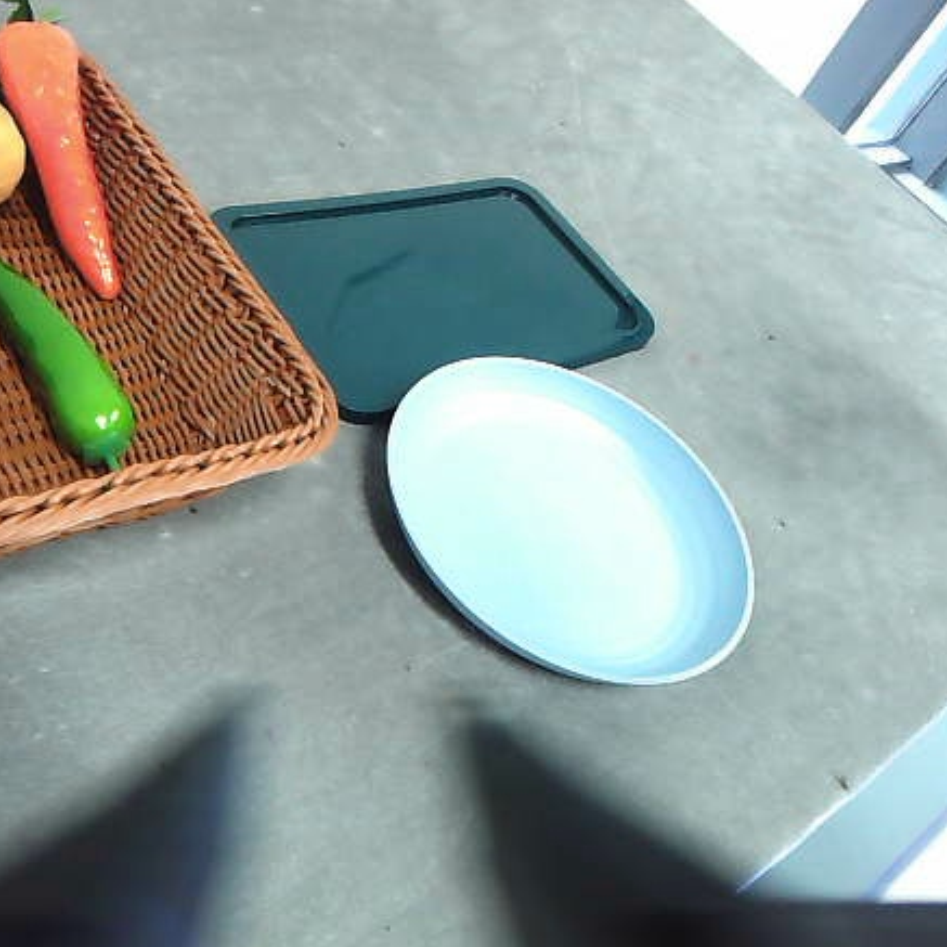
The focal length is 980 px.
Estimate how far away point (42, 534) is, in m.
0.34
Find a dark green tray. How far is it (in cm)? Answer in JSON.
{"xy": [436, 280], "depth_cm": 60.0}
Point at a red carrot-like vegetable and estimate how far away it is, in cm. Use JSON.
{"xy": [59, 148], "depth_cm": 46.7}
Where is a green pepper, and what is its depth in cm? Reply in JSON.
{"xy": [16, 330], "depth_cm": 41.6}
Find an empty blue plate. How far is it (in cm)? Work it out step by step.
Position in the image: (566, 519)
Edges: (402, 402), (735, 645)
Apparent span = sqrt((735 - 402)^2 + (645 - 402)^2) = 412 px
Real span: about 19.9 cm
Depth = focal length * real span / apparent span = 980 * 19.9 / 412 = 47.3 cm
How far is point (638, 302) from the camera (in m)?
0.65
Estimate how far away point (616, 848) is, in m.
0.09
